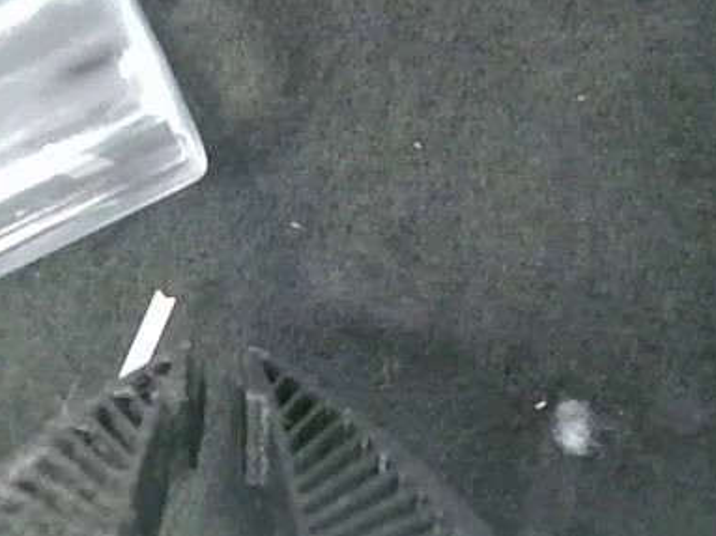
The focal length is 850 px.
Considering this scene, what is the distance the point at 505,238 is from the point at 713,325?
37 millimetres

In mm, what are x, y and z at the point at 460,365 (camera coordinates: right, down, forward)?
(17, 16, 143)

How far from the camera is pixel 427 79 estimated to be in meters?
0.143

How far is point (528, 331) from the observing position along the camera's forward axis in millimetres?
145

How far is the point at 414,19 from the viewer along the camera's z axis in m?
0.143

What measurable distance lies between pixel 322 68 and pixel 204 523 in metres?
0.078

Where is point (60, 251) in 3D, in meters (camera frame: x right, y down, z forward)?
(-0.049, -0.003, 0.137)

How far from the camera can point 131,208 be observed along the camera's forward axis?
13.7 centimetres

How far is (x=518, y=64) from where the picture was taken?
5.70 inches

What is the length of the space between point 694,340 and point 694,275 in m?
0.011

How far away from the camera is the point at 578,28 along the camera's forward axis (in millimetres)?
146

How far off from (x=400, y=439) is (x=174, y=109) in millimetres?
65

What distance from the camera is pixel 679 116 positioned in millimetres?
147

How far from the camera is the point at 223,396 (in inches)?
5.47

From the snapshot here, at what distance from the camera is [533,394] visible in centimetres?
14.4

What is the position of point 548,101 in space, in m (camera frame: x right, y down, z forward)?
(0.032, -0.028, 0.145)

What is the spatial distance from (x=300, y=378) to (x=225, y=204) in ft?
0.115

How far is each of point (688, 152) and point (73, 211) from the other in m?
0.102
